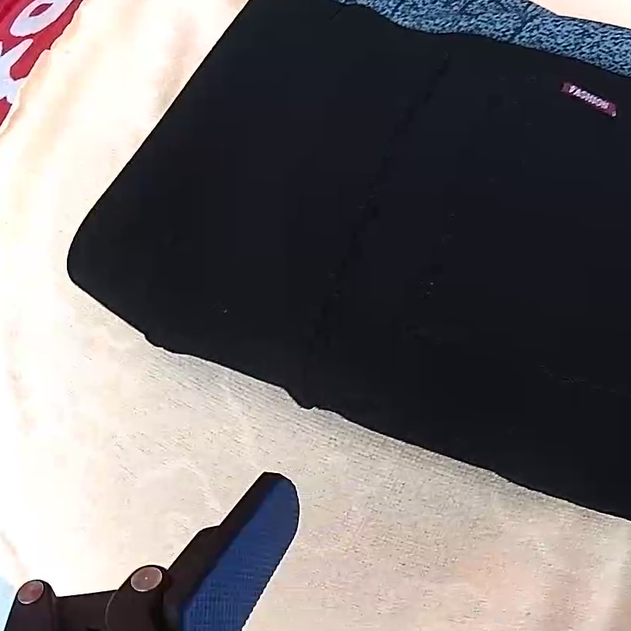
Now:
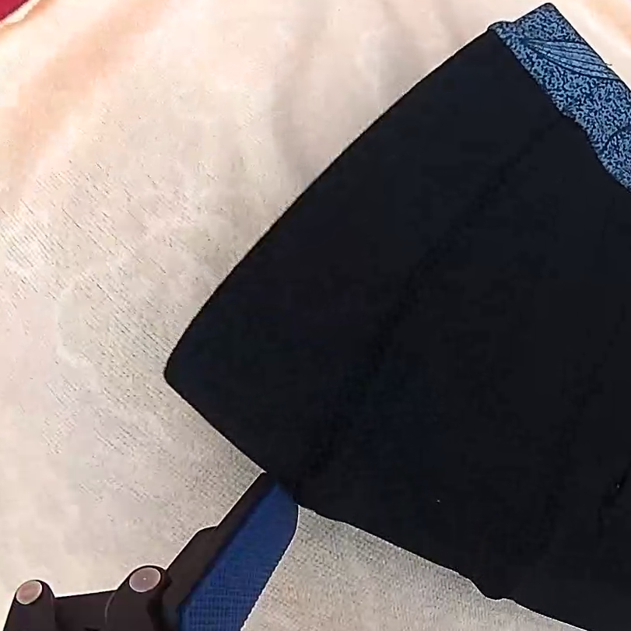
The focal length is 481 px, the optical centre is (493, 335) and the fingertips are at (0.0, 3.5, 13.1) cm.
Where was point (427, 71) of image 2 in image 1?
[225, 30]
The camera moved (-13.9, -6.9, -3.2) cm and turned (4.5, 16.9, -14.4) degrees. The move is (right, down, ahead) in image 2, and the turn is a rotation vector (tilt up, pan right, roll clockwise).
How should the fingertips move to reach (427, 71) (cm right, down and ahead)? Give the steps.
In image 1: (225, 30)
Lens distortion: too large to triangulate
Estimated depth: about 16.5 cm
Right of the camera: about -2.5 cm
Down from the camera: about -10.2 cm
Offset = (right, down, depth) - fingertips = (-2.5, -10.2, 16.5) - (0.0, 3.5, 13.1) = (-2.5, -13.7, 3.4) cm
Is that point where the fingertips would close? no
